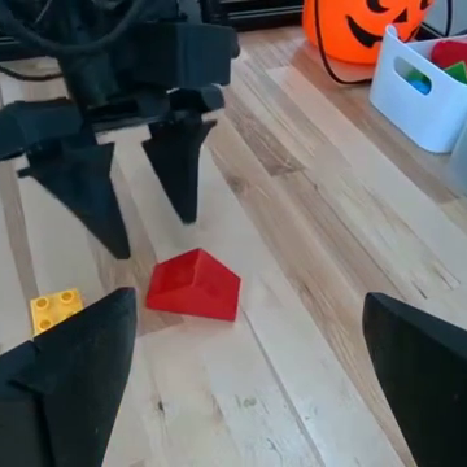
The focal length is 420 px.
Along where the gripper points, the separation between its tips and the white bin at x=428, y=116 is 0.345 metres.
On the wrist cam picture, the yellow brick is away from where the fingers aim, vertically, by 0.083 metres down.
The distance from the camera to the yellow brick comes out to 0.271 metres.
The side-to-side move that centers the gripper on the white bin at x=428, y=116 is 0.208 metres to the right.
Aligning the TCP with the yellow brick requires a shift to the left.
The gripper, to aim squarely at the white bin at x=428, y=116, must move in the image up.
